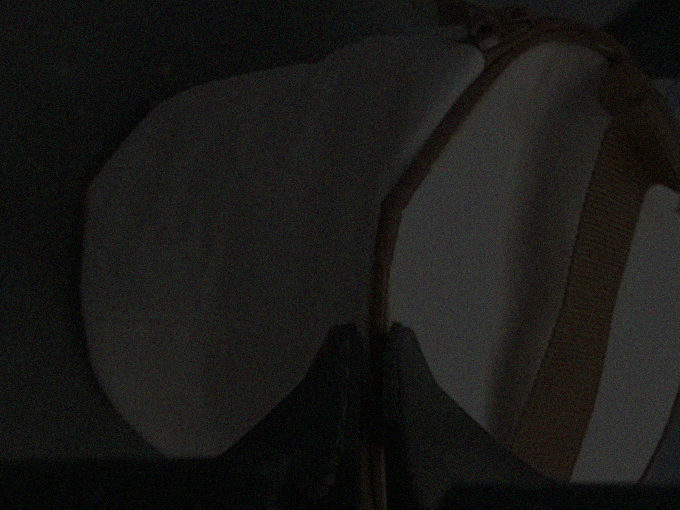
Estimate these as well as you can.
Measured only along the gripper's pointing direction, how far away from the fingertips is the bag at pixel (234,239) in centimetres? 4.0 cm.
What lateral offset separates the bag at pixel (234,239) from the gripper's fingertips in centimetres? 3.9 cm to the left.
